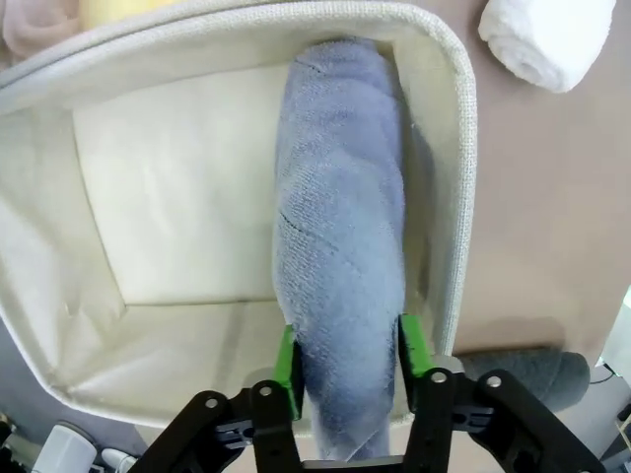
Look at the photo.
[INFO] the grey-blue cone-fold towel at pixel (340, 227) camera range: 12.9 cm
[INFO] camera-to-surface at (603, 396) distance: 178.9 cm
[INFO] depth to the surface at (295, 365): 11.9 cm
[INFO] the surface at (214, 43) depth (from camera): 13.5 cm
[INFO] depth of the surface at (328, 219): 13.0 cm
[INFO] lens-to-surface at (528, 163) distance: 26.4 cm
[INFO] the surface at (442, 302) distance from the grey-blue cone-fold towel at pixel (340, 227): 7.0 cm
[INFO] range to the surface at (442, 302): 16.2 cm
